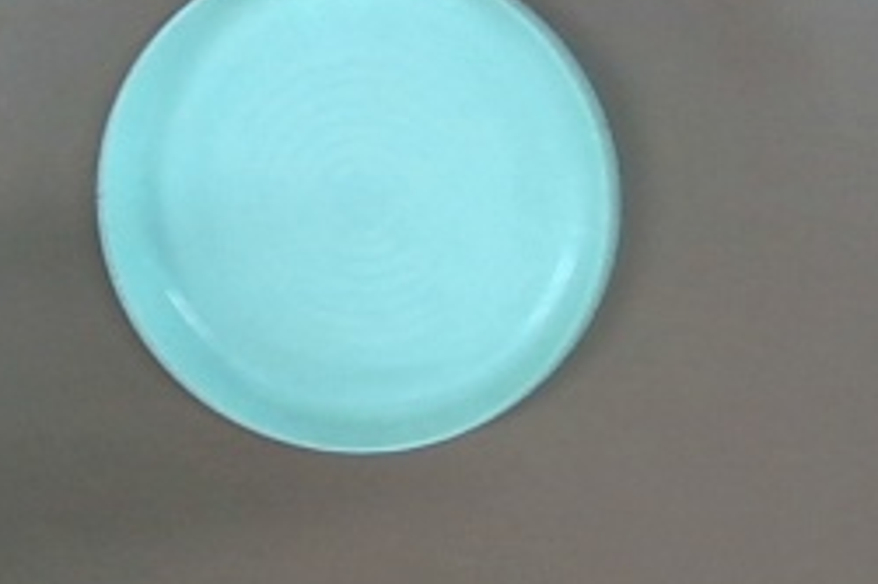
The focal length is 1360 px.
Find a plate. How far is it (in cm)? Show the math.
Position in the image: (362, 187)
Endpoints: (99, 199), (617, 199)
Apparent span = 617 − 99 = 518 px
Physical span ≈ 18.9 cm
Distance from the camera = focal length × physical span / apparent span = 1360 × 18.9 / 518 = 49.6 cm
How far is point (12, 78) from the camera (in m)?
0.494
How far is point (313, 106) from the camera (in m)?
0.497
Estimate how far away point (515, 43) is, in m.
0.492
